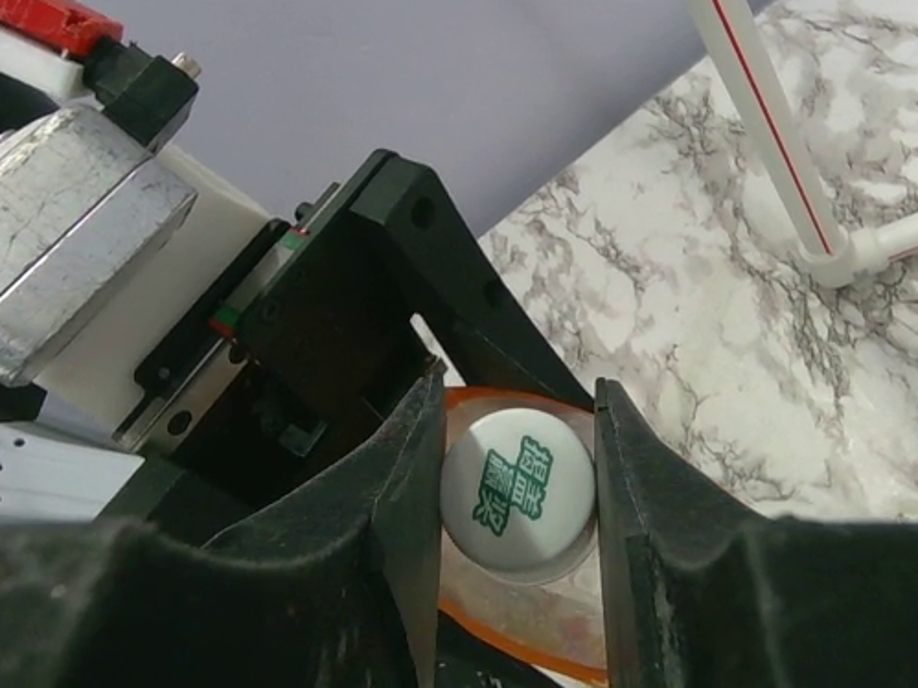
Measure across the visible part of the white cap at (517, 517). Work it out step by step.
Actual size: about 2.8 cm
Edge pixels: (517, 409), (517, 582)
Apparent size = 582 - 409 = 173 px
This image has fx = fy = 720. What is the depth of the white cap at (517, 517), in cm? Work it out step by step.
Distance = focal length * actual size / apparent size = 720 * 2.8 / 173 = 11.7 cm
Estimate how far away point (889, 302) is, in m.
0.498
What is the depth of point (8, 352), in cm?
10.6
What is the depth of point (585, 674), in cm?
17.2
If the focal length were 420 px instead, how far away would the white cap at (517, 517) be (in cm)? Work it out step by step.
Distance = focal length * actual size / apparent size = 420 * 2.8 / 173 = 6.8 cm
